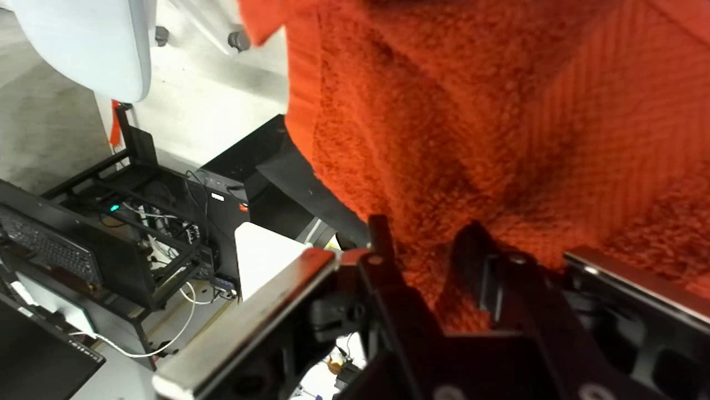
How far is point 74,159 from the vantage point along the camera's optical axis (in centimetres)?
206.4

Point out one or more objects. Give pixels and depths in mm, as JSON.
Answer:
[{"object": "towel", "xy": [443, 111], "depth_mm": 171}]

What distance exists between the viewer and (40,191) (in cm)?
195.6

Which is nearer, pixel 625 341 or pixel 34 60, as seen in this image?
pixel 625 341

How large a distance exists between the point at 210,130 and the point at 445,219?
1758 mm

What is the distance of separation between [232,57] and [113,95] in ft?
1.506

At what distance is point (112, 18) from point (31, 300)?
4.328ft

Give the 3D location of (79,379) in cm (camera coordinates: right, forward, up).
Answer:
(-85.2, 126.1, -55.5)

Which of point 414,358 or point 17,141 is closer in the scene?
point 414,358

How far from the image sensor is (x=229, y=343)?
90 millimetres

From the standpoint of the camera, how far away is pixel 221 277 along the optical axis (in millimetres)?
1424

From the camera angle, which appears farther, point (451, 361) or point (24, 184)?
point (24, 184)

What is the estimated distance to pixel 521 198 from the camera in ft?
0.544

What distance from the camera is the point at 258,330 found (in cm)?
9.7

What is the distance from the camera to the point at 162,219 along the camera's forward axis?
198.1 centimetres

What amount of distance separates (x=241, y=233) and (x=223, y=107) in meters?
0.868

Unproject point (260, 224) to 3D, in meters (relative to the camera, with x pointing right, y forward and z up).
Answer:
(-0.278, 1.205, -0.070)

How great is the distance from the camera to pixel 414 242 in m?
0.164
